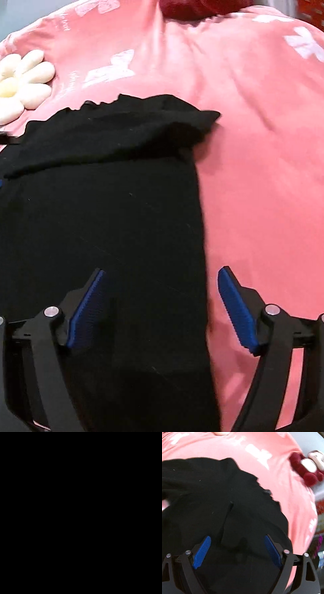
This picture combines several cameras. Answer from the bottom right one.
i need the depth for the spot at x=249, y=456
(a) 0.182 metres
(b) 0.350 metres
b
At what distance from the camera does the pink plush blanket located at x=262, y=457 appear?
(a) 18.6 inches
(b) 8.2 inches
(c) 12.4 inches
a
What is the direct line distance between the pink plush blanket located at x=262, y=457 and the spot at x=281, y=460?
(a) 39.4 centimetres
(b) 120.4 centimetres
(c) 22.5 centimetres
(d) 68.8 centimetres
c
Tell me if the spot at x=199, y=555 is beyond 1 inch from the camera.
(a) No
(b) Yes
b
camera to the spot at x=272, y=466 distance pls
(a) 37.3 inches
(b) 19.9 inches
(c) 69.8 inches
b
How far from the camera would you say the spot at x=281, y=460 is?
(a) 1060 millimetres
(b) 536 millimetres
b
